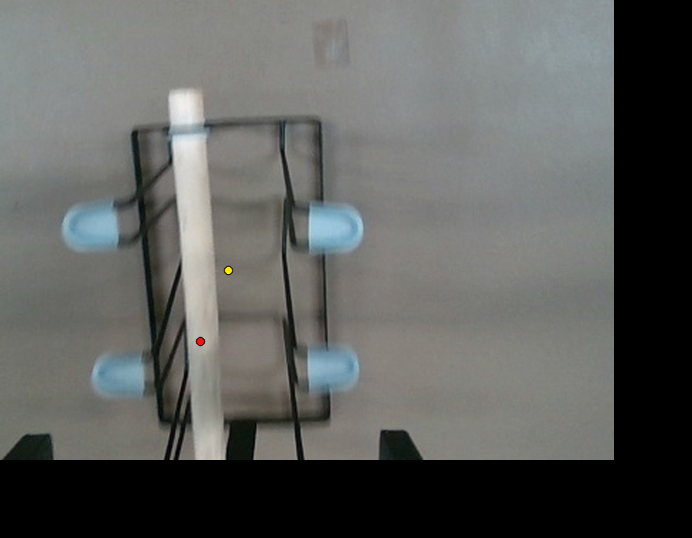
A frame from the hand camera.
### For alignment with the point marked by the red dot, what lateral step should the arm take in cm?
Left by 1.1 cm.

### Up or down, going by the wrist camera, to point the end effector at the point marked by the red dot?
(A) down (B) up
(B) up

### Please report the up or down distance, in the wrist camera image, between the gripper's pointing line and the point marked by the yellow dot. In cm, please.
Up by 1.4 cm.

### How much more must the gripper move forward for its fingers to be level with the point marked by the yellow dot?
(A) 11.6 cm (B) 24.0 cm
(B) 24.0 cm

